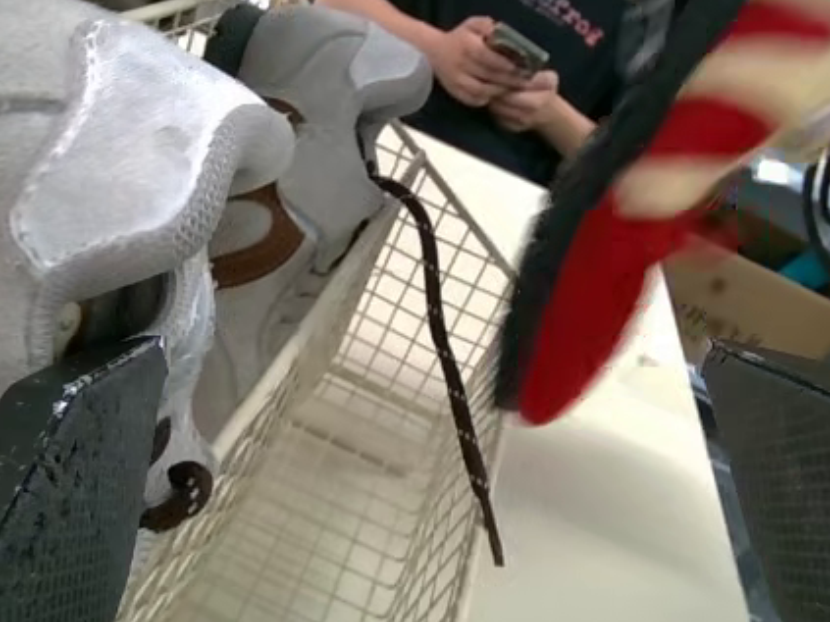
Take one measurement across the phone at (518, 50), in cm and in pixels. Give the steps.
Actual span: about 7.7 cm
Edges: (493, 31), (542, 68)
Span in pixels = sqrt((542 - 493)^2 + (68 - 31)^2) = 61 px
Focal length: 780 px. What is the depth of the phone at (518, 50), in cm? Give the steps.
Distance = focal length * actual span / span in pixels = 780 * 7.7 / 61 = 98.5 cm
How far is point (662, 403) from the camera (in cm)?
52.3
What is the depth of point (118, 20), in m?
0.106
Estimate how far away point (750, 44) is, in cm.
16.1
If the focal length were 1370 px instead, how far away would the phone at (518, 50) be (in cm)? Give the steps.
Distance = focal length * actual span / span in pixels = 1370 * 7.7 / 61 = 172.9 cm
